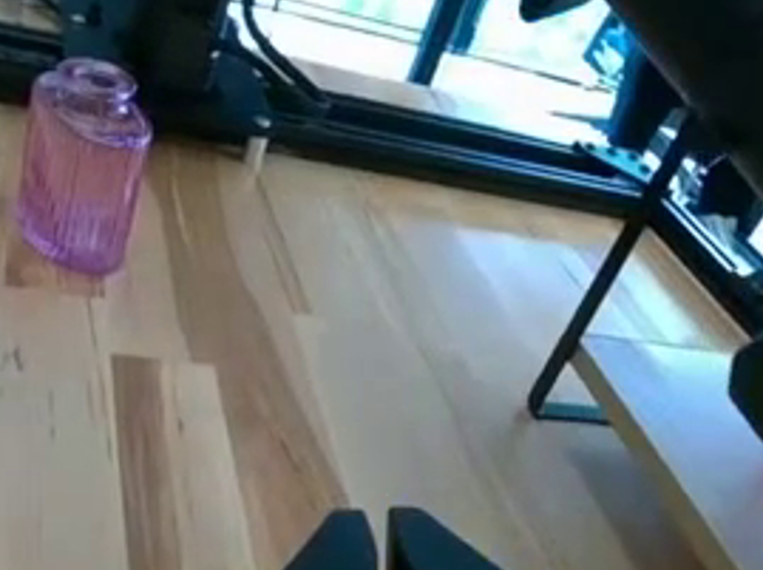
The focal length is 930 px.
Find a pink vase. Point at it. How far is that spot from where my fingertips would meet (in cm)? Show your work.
Where the fingertips would meet: at (378, 552), depth: about 10.9 cm
Pink vase: at (86, 120), depth: about 39.7 cm
Forward = object depth - fingertip depth = 39.7 - 10.9 = 28.8 cm
Right of the fingertips: about -9.8 cm
Down from the fingertips: about -13.7 cm
Straight-line distance = sqrt(forward^2 + right^2 + down^2) = sqrt(28.8^2 + (-9.8)^2 + (-13.7)^2) = 33.4 cm
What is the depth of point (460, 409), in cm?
42.9
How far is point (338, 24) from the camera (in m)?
3.022
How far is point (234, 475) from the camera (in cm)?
35.1
